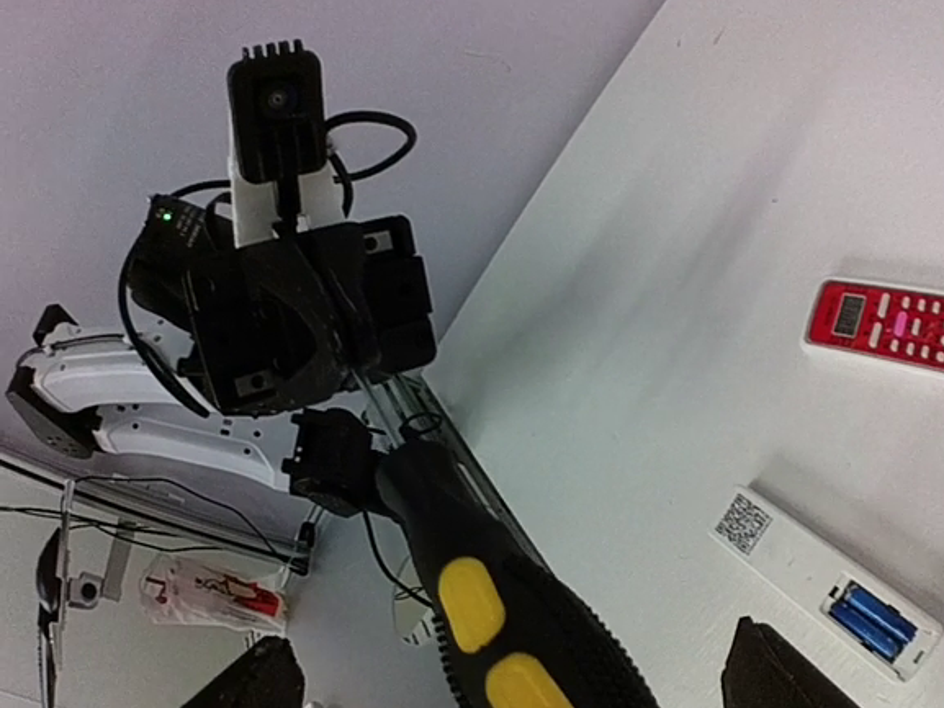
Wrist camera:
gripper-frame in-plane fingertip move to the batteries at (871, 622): right 176 millimetres, then down 112 millimetres
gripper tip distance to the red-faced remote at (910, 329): 283 millimetres
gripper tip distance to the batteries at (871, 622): 224 millimetres
